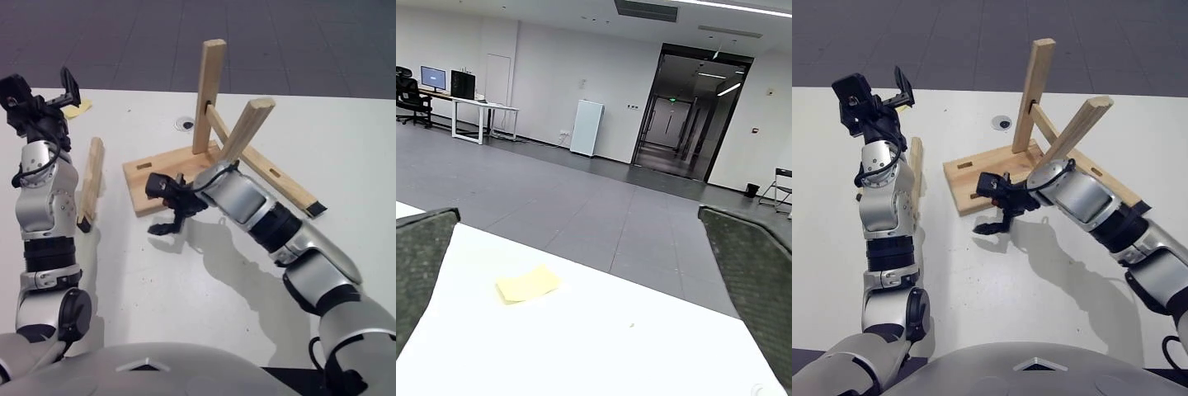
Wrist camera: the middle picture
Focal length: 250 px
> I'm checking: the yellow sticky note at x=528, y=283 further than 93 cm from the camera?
no
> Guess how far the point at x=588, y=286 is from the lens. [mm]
401 mm
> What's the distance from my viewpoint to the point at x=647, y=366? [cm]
28.4 cm
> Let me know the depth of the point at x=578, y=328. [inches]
12.4 in
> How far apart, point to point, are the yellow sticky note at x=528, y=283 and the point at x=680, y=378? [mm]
233 mm
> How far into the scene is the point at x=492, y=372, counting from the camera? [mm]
241 mm
